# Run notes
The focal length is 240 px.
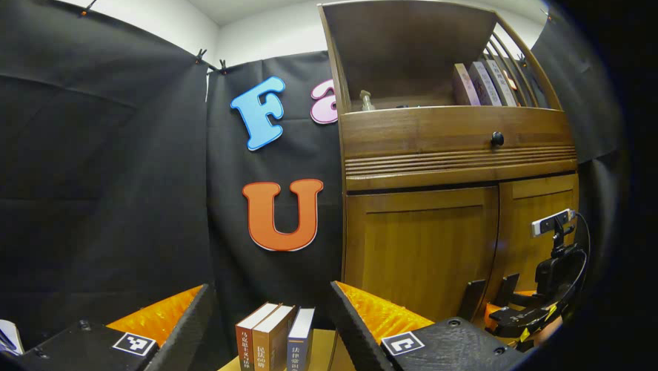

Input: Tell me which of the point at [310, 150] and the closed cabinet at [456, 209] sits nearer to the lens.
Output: The closed cabinet at [456, 209].
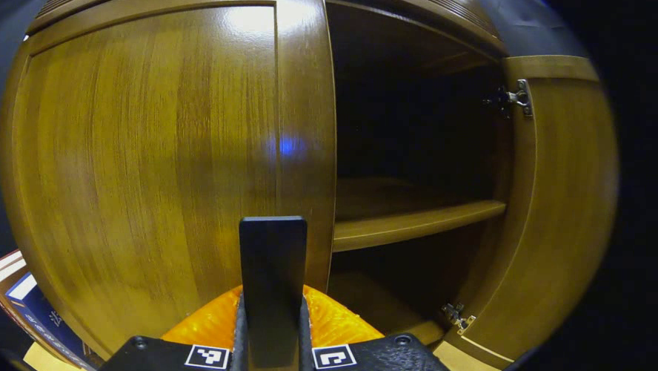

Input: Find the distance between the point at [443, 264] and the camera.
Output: Approx. 355 mm.
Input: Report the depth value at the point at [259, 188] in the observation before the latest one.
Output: Approx. 872 mm.
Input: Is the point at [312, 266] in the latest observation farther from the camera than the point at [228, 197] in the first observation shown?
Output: Nope.
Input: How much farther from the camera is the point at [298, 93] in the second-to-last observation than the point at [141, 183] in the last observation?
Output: 784 mm.
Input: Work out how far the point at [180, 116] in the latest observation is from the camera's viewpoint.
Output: Approx. 104 mm.
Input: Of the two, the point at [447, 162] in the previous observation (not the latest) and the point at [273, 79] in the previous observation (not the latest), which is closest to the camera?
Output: The point at [447, 162] in the previous observation (not the latest).
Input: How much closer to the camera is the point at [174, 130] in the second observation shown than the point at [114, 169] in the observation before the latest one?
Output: 340 mm.
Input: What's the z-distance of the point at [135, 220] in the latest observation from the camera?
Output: Approx. 106 mm.
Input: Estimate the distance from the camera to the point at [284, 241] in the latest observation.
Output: Approx. 102 mm.
